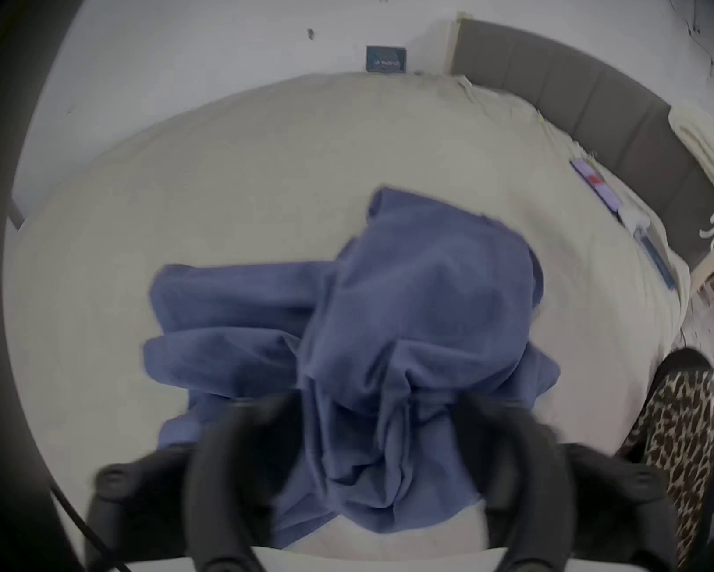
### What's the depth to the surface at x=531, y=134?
16.8 in

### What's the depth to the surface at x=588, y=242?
10.1 in

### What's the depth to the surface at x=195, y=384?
6.3 in

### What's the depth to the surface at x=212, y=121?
17.2 in

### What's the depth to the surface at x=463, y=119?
16.9 in

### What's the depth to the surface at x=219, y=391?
6.4 in

